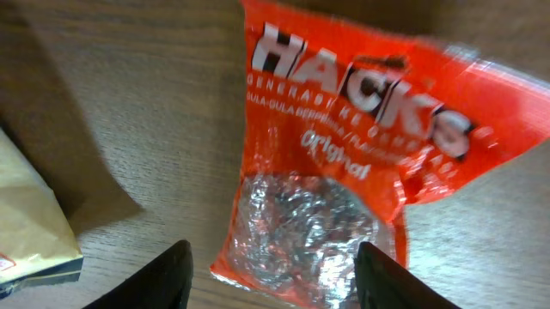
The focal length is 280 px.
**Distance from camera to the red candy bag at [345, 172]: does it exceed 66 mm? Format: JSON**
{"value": true}

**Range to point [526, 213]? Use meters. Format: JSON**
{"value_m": 0.146}

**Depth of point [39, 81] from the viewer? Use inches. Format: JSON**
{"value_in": 6.1}

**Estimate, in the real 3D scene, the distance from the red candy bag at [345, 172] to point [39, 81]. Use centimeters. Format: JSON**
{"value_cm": 17.2}

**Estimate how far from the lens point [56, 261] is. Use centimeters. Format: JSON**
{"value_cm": 15.5}

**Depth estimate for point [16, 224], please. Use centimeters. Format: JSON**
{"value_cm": 15.2}

